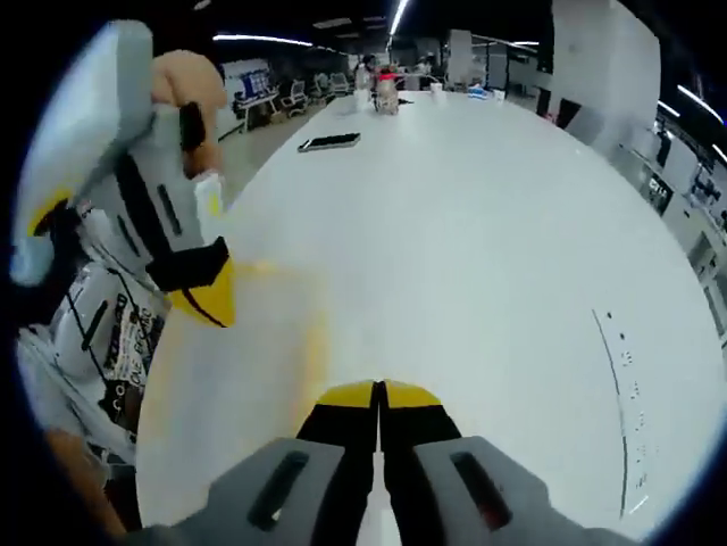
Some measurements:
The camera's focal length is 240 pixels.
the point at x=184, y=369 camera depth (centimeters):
19
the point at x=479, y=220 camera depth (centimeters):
31
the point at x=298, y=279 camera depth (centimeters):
27
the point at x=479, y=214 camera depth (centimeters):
32
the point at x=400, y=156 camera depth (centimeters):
46
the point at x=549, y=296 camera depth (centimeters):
22
